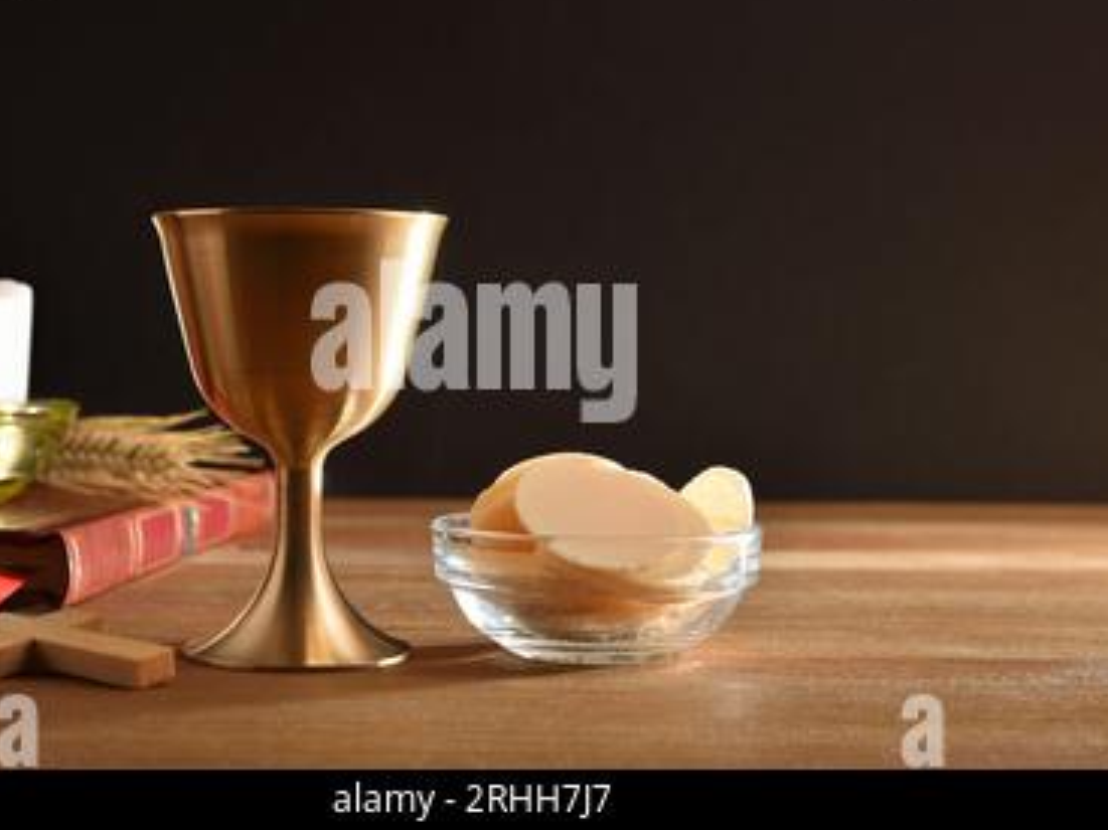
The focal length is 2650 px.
Estimate the physical length of the glass bowl seen at (590, 596) from the picture. [meters] Reply in plain English.
Answer: It's about 0.094 m long.
the chalice stem seen at (300, 599) how wide
[meters] Reply in plain English.
Answer: Somewhere near 0.067 m.
Along whichever side is longest, how long is the chalice base seen at (300, 641), in meters? Reply in plain English.
Answer: Maybe 0.067 m.
Checking: how far is the chalice stem seen at (300, 599) from my camera right now, in meters? Reply in plain English.
Answer: 0.814 m or so.
Please tell me the depth of the chalice base seen at (300, 641) as seen from the camera. [meters] Reply in plain English.
Answer: About 0.806 m from the camera.
